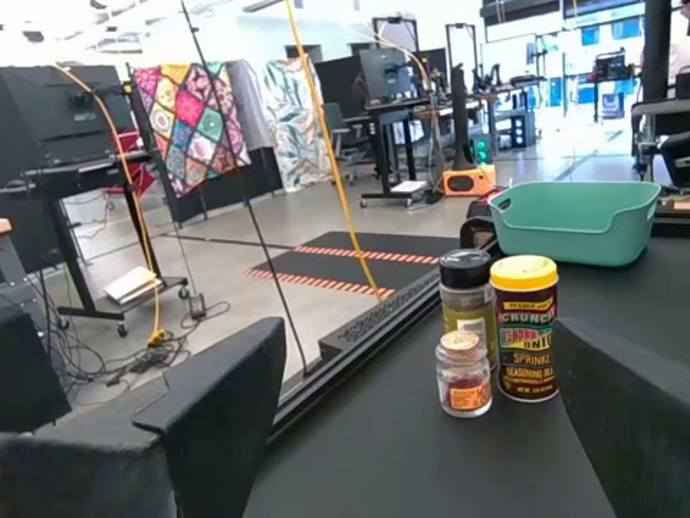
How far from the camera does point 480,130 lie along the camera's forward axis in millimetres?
4601

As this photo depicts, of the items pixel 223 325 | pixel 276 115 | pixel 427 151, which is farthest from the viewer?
pixel 276 115

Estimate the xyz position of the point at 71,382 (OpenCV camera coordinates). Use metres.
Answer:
(-1.372, 0.618, 2.418)

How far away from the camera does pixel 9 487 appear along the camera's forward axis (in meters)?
0.041

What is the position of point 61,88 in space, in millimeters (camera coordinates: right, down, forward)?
(-1637, -985, 2800)

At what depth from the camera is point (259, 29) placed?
5397mm

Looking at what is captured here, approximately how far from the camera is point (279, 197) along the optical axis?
582.3 centimetres

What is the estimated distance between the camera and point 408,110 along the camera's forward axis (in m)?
4.297

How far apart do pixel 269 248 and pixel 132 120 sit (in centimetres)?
138.7

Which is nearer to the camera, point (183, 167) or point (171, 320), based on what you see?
point (171, 320)

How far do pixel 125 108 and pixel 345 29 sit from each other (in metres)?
3.138

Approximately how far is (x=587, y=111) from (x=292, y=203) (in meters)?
3.313

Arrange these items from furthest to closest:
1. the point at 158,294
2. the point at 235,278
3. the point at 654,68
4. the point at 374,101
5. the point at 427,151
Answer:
the point at 427,151 > the point at 374,101 > the point at 235,278 > the point at 158,294 > the point at 654,68

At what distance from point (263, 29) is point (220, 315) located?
395.7cm

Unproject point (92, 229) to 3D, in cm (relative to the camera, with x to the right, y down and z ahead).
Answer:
(-218.6, -25.5, 419.1)

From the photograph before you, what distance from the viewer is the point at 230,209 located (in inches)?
217.05

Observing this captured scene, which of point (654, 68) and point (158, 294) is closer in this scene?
point (654, 68)

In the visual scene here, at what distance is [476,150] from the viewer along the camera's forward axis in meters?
4.437

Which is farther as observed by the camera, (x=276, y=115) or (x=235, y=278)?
(x=276, y=115)

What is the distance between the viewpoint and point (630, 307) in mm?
466

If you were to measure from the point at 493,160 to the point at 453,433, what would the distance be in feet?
15.391

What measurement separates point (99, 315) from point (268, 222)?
2180 mm

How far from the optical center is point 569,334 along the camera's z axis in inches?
3.63
